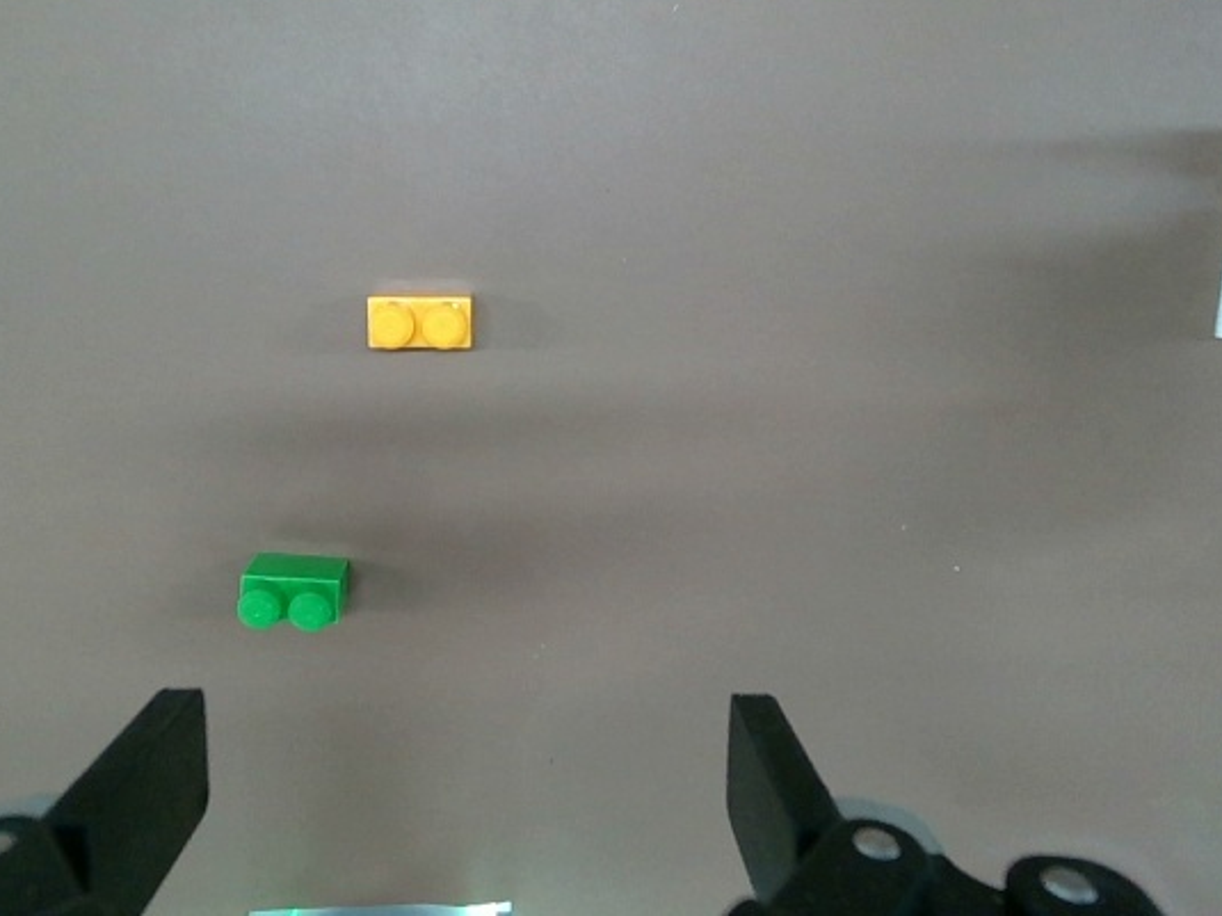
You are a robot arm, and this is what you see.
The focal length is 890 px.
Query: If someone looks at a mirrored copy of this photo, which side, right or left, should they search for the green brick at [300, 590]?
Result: Right
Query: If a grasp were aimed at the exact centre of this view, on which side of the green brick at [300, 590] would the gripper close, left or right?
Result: Right
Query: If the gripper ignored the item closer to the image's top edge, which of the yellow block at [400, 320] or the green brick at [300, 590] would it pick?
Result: The green brick
